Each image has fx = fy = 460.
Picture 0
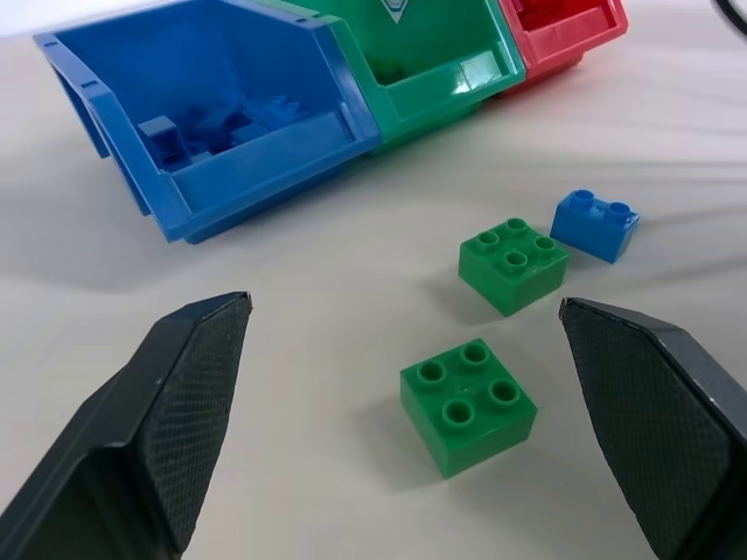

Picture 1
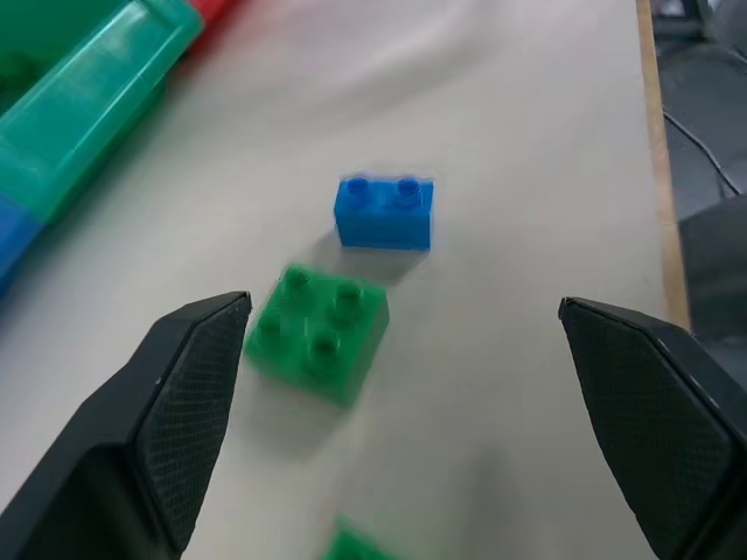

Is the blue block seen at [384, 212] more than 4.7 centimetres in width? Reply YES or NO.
NO
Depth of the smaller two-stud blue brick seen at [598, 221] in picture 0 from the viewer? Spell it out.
twenty centimetres
